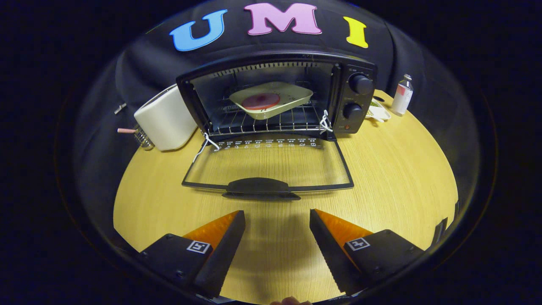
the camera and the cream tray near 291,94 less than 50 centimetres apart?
yes

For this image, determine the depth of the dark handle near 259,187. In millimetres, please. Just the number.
177

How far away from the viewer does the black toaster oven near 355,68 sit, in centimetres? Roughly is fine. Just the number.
14

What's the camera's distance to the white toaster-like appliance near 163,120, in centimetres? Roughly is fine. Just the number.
23

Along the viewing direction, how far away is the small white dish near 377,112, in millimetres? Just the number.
315

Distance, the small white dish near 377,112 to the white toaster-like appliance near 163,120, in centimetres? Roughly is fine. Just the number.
58

